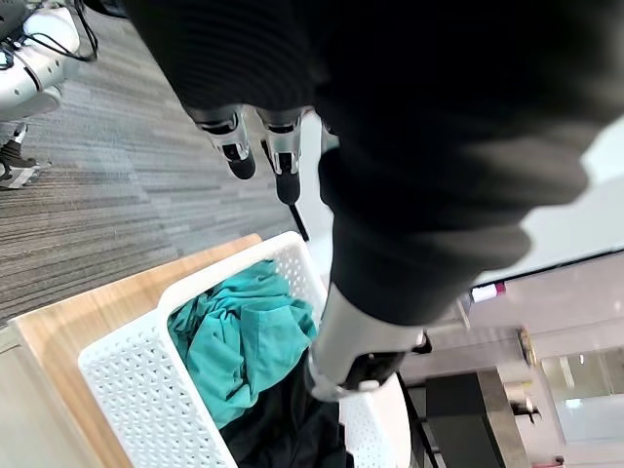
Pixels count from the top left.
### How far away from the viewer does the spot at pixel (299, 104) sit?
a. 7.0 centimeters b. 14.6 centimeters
a

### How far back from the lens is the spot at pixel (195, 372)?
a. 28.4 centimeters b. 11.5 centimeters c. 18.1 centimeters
a

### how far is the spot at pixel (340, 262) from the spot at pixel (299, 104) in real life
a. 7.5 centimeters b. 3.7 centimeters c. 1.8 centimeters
b

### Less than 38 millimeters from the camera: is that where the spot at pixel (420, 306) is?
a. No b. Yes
a

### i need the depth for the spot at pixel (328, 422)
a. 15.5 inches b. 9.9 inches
a

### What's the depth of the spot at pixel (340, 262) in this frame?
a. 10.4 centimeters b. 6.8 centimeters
b

